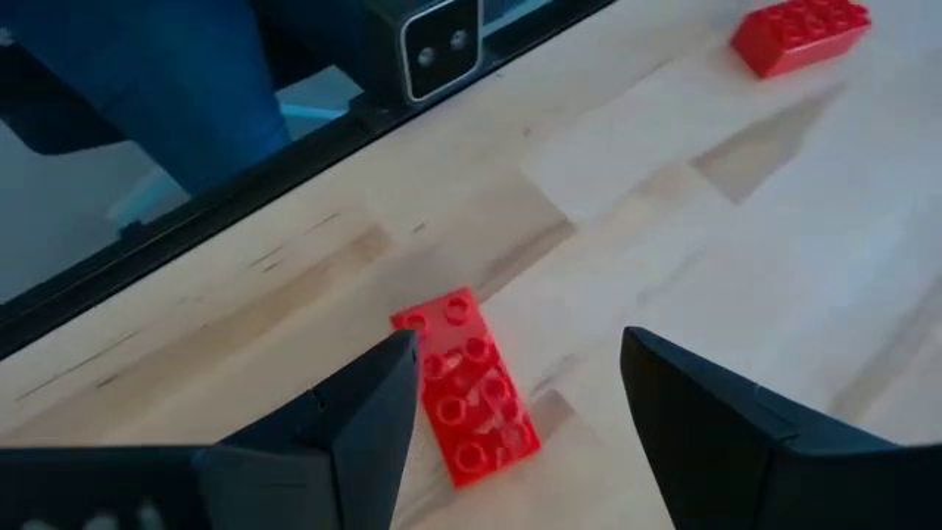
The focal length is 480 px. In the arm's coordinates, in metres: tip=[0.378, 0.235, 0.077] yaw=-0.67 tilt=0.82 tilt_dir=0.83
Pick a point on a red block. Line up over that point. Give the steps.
Red block: at (486, 435)
Where the gripper would land: (497, 399)
Error right in the image ≈ -0.004 m
Error up in the image ≈ -0.011 m
Image right, in the arm's axes = (cos(yaw), sin(yaw)) = (cos(-0.67), sin(-0.67)) = (0.784, -0.621)
Image up, in the arm's axes = (-sin(yaw), cos(yaw)) = (0.621, 0.784)
Move = error right × image right + error up × image up = -0.004 × (0.784, -0.621) + (-0.011) × (0.621, 0.784) = (-0.010, -0.006) m
Target = tip + move = (0.378, 0.235) + (-0.010, -0.006) = (0.368, 0.229) m
Length of the move = √((-0.010)² + (-0.006)²) = 0.012 m
Lined up before moving (within 0.02 m)? 0.012 < 0.02, so yes
